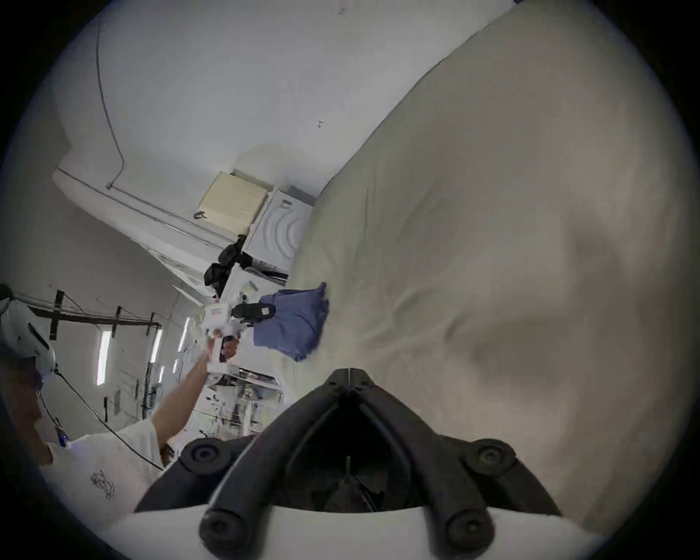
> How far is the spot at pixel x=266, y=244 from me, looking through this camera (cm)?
126.2
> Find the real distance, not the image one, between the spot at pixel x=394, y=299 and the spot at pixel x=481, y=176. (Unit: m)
0.180
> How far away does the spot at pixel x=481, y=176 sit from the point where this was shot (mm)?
182
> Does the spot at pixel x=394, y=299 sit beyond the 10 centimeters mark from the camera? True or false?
true
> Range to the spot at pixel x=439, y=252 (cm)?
21.0
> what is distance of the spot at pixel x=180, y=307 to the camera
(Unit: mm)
4961
